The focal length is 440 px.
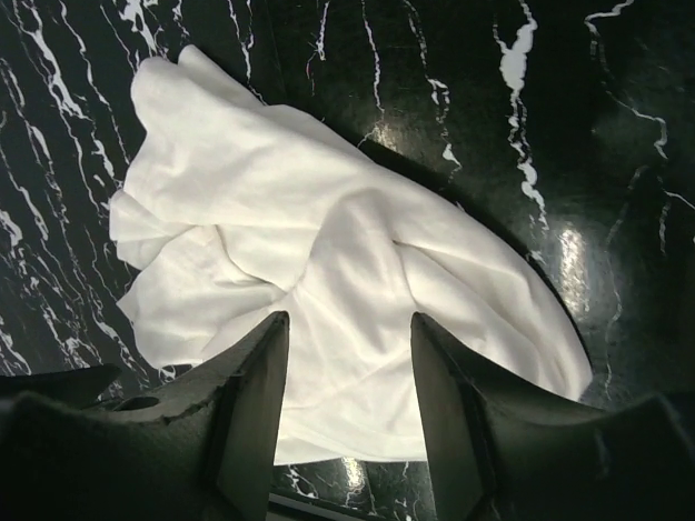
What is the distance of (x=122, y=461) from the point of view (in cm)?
5.0

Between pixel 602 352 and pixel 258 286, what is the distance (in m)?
0.21

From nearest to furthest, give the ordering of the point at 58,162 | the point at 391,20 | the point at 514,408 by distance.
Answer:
the point at 514,408 < the point at 391,20 < the point at 58,162

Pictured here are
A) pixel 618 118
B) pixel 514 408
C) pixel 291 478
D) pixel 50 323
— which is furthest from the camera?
pixel 50 323

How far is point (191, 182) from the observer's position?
0.919 feet

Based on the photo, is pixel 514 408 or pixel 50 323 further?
pixel 50 323

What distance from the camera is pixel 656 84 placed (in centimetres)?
18.0

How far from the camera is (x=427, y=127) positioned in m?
0.23

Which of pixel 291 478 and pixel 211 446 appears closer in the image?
pixel 211 446

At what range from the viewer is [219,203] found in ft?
0.89

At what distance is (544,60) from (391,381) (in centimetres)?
17.3

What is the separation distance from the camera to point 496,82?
0.20 metres

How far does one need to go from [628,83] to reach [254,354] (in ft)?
0.63

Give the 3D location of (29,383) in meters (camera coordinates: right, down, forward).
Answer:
(-0.254, 0.099, 0.346)

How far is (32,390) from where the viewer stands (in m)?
0.34

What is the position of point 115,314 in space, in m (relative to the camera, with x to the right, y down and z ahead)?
(-0.227, 0.053, 0.425)

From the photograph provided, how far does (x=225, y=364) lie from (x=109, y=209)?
1.053ft

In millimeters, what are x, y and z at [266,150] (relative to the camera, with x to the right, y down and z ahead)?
(-46, -62, 247)

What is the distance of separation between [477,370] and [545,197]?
0.15 metres

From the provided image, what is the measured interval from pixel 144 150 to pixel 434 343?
0.26m

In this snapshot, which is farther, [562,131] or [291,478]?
[291,478]

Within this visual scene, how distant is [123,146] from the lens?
1.065 ft

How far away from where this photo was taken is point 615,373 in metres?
0.24
